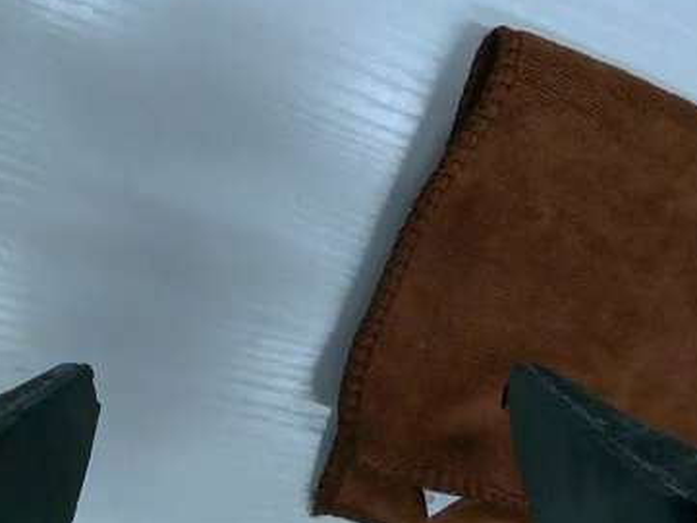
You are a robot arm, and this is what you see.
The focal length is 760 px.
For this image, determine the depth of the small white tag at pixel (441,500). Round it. ~9in
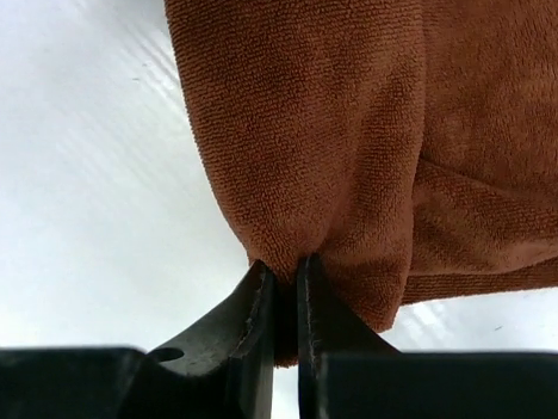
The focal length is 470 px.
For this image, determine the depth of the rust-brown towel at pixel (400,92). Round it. ~5in
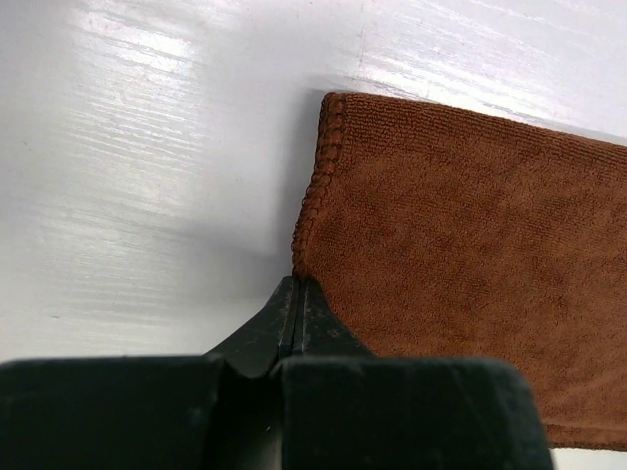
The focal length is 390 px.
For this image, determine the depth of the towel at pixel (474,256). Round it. ~6in
